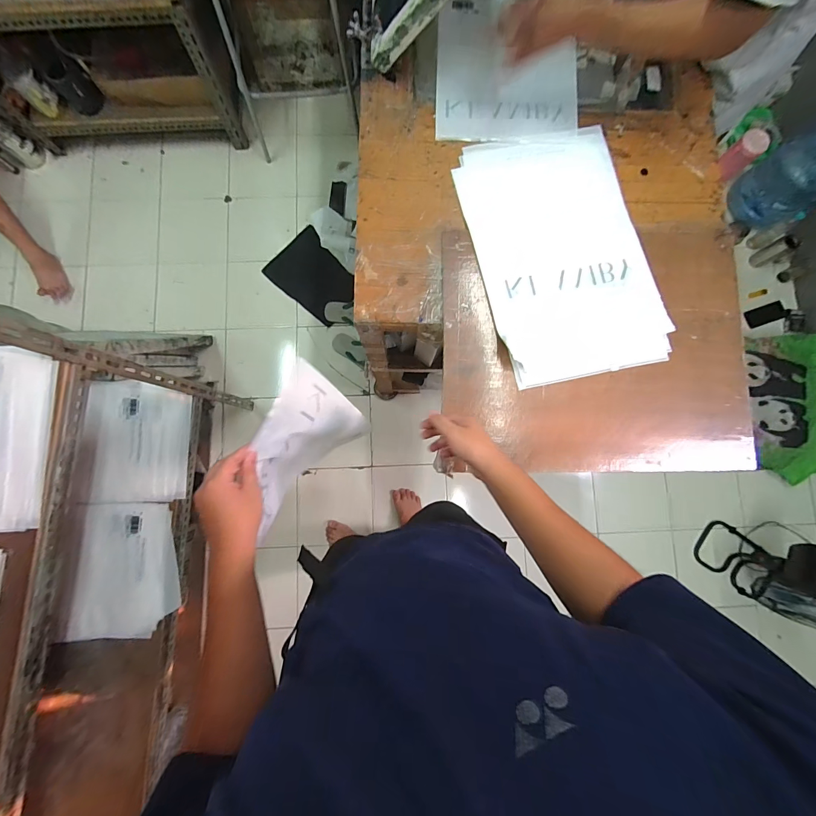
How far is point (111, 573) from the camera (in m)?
0.984
